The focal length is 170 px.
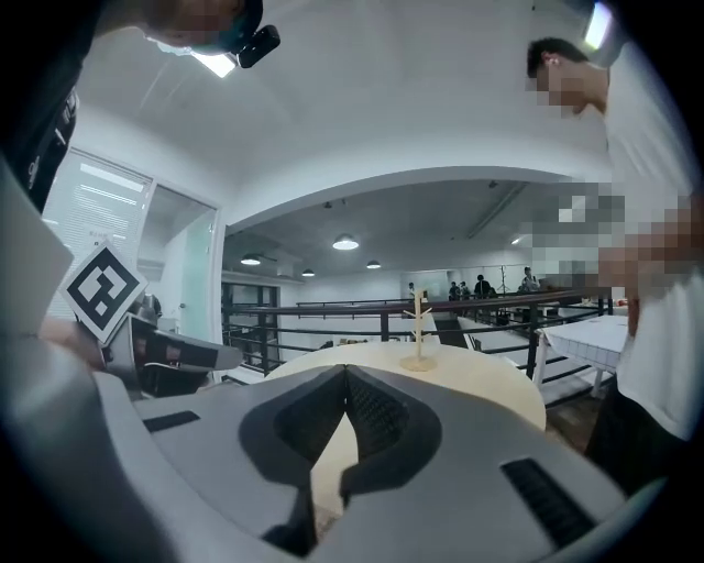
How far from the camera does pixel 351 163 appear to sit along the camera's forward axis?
1450 millimetres

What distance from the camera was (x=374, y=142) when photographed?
4.569ft

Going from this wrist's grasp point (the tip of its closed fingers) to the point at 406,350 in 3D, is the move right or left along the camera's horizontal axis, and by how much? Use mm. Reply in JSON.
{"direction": "right", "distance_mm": 320}

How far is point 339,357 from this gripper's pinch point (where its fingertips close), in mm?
766

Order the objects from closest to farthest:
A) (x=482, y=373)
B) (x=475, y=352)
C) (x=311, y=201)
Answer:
(x=482, y=373)
(x=475, y=352)
(x=311, y=201)

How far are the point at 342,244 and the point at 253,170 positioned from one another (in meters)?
2.018

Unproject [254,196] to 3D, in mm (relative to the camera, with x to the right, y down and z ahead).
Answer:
(-1256, -1167, 1869)

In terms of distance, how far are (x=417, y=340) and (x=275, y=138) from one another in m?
2.796

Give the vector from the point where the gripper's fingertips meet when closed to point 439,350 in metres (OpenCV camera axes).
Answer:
(0.486, 0.299, 0.686)

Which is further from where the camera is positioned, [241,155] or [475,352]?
[241,155]

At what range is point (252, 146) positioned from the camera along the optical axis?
1.759m

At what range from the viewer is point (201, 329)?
5.519ft

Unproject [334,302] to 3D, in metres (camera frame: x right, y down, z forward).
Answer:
(-0.626, 0.778, 6.933)

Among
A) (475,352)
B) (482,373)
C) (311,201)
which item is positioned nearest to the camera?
(482,373)

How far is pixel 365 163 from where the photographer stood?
139.8 centimetres

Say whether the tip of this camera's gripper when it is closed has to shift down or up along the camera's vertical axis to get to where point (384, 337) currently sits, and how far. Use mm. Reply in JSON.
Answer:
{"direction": "down", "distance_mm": 370}

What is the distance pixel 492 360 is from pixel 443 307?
0.618 m

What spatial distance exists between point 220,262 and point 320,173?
1694mm

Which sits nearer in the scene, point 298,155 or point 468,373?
point 468,373

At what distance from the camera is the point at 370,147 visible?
1402mm

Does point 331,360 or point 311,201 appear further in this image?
point 311,201

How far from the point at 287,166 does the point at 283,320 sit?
21.049 feet

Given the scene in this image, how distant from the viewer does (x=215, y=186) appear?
5.561 feet

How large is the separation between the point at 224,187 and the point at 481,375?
10.292ft

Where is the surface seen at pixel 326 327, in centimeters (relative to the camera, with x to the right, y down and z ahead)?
(-97.3, 175.7, 667.8)

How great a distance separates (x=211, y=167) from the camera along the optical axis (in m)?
1.599

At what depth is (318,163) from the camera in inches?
62.47
